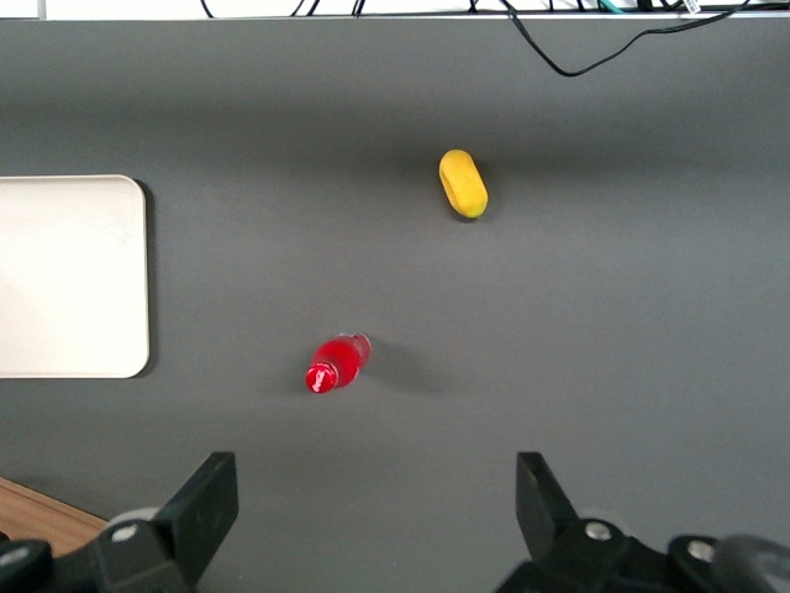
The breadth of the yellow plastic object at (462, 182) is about 0.041 meters.
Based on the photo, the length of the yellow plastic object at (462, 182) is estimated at 0.085 meters.
